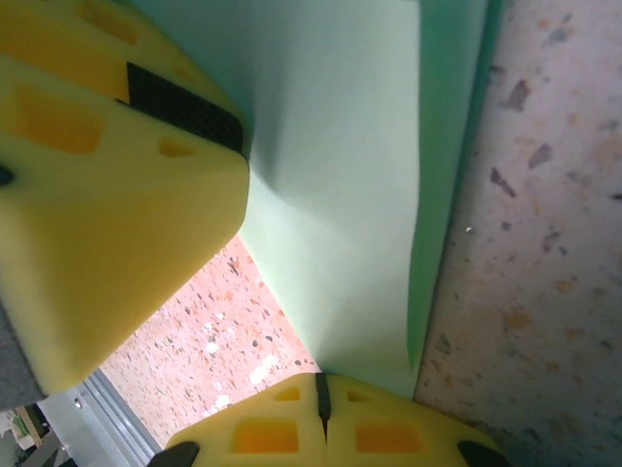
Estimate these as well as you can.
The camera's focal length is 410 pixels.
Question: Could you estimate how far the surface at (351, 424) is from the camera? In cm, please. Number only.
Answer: 6.7

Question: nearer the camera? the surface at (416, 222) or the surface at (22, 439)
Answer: surface at (416, 222)

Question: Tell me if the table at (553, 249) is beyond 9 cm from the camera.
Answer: no

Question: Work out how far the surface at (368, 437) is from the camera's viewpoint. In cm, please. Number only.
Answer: 6.8

